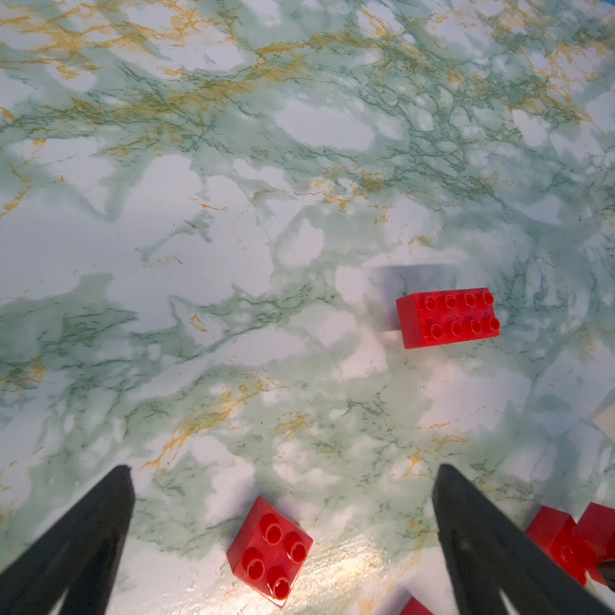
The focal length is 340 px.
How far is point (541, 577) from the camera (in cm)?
6.0
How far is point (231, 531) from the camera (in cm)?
18.8
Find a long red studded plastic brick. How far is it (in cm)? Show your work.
Location: (447, 319)
Edges: (399, 323), (494, 310)
Size in the image = √((494 - 399)² + (323 - 310)²) = 96 px
Real size ≈ 6.5 cm
Depth = focal length · real size / size in the image = 340 · 6.5 / 96 = 23.0 cm
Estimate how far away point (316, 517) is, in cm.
20.4
